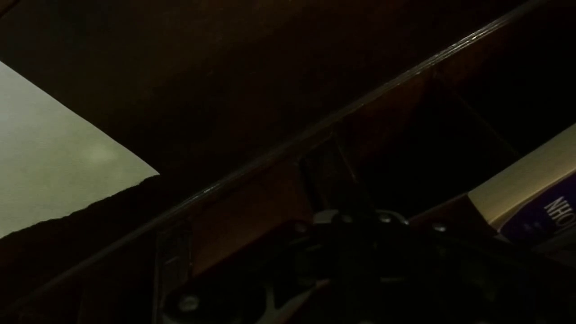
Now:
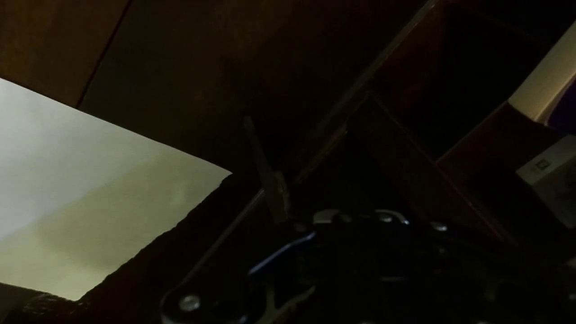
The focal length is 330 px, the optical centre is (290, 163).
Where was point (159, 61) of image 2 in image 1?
[109, 22]
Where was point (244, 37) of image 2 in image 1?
[222, 33]
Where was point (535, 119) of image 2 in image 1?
[490, 222]
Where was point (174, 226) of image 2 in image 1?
[67, 214]
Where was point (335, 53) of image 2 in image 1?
[312, 85]
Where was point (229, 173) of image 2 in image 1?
[156, 173]
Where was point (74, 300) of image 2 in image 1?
out of view
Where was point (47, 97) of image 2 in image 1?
out of view
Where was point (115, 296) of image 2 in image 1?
out of view
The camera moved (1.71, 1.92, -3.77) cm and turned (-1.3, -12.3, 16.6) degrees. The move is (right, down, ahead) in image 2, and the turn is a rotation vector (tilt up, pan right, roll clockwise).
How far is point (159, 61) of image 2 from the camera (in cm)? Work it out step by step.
Same point in image 1: (109, 22)
Lens distortion: small
Corrected for the turn = (109, 22) rotated by (1.3, 12.3, -16.6) degrees = (161, 70)
Parallax in y = 70 - 61 = 9 px, too small to triangulate
Depth ≈ 30.6 cm
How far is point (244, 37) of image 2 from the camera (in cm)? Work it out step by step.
Same point in image 1: (222, 33)
Lens distortion: small
Corrected for the turn = (222, 33) rotated by (1.3, 12.3, -16.6) degrees = (258, 43)
Parallax in x = 258 - 244 = 14 px
Pixels from centre = 258 - 290 = -32 px
Depth = (focal length × move right - pixels from centre × move ahead) / parallax = (330 × 1.71 - (-32) × (-3.77)) / 14 = (564.3 - 120.64) / 14 = 443.66 / 14 = 31.7 cm
